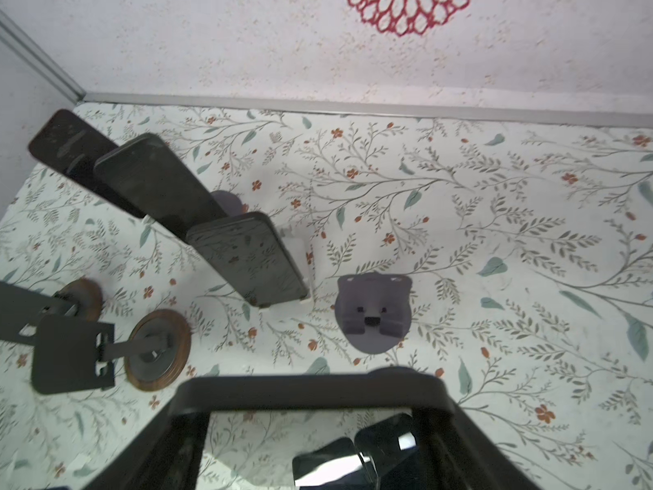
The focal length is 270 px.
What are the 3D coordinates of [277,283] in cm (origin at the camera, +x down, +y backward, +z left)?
(3.9, -29.3, 5.3)

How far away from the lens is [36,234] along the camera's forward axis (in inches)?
18.05

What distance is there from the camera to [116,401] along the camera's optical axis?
33.7 centimetres

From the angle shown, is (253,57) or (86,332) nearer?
(86,332)

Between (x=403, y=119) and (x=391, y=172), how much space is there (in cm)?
8.9

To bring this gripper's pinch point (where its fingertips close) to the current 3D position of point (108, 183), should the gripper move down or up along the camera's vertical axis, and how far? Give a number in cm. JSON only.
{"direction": "up", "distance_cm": 10.5}

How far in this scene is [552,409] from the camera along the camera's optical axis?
0.880 feet

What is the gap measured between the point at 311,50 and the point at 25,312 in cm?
50.1

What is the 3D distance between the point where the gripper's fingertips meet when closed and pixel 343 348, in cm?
22.9

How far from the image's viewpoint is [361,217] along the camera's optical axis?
36.7 cm

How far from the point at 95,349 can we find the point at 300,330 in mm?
227

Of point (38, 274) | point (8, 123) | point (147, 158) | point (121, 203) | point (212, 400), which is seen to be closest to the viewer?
point (212, 400)

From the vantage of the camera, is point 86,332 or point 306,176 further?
point 306,176

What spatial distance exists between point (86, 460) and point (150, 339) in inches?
6.05

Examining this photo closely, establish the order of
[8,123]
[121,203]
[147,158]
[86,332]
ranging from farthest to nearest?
[8,123] > [121,203] > [86,332] > [147,158]

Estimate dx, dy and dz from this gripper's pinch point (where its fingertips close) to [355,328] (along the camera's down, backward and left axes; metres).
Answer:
(0.039, -0.217, -0.037)

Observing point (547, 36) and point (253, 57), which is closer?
point (547, 36)

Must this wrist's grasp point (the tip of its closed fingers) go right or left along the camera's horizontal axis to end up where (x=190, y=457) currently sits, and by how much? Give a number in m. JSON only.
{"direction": "left", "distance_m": 0.035}

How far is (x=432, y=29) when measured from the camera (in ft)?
1.144

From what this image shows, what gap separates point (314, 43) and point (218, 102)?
0.216 m

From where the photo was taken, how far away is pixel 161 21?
417 millimetres

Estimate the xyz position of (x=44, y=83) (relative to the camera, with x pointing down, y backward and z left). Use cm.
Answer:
(-33.2, -56.1, 62.0)

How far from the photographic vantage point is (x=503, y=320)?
0.300 metres

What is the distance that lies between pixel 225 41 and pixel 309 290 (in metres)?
0.397

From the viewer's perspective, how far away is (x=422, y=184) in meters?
0.368

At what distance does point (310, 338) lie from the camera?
32.4 cm

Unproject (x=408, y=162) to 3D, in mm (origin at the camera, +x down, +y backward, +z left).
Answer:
(-107, -384, -113)
